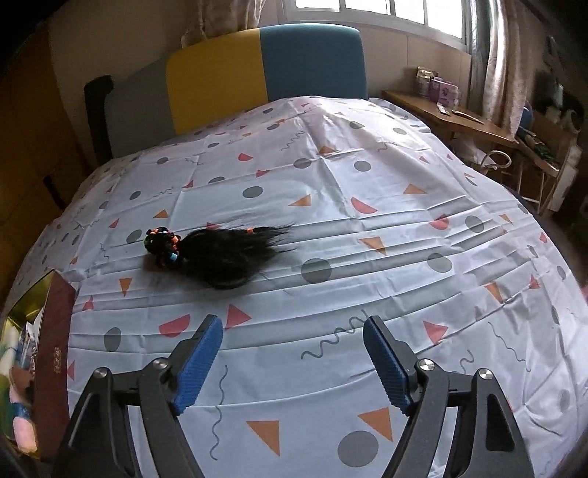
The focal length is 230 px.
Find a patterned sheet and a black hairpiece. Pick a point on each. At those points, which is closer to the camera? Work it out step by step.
Patterned sheet: pixel (399, 233), depth ≈ 24.9 cm
Black hairpiece: pixel (223, 257), depth ≈ 21.0 cm
Compare the depths: 21.0 < 24.9
Closer to the camera: black hairpiece
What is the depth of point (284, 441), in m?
0.128
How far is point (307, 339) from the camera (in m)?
0.184
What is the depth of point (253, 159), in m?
0.394
